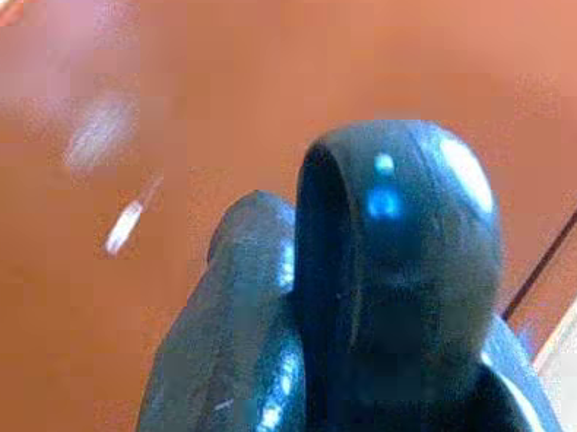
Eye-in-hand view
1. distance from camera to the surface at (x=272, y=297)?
About 6.6 cm.
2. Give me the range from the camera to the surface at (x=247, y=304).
About 6.5 cm.
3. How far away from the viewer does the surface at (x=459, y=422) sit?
About 6.2 cm.
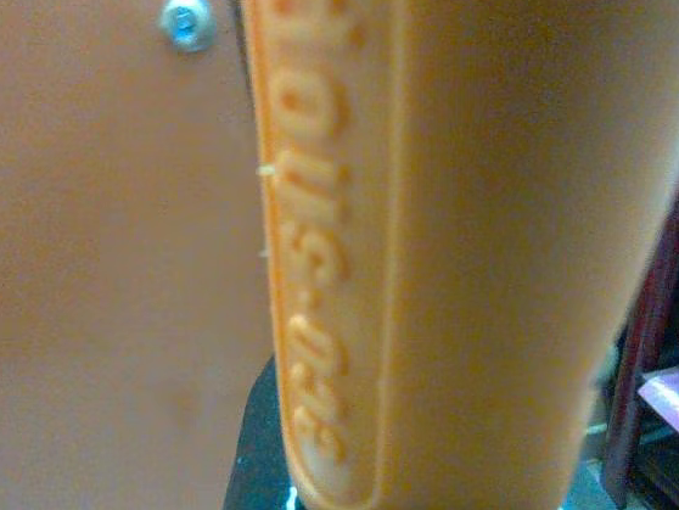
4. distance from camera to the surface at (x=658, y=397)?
About 73.7 cm.
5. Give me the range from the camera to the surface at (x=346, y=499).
About 6.7 cm.
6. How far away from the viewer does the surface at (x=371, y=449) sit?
About 6.3 cm.
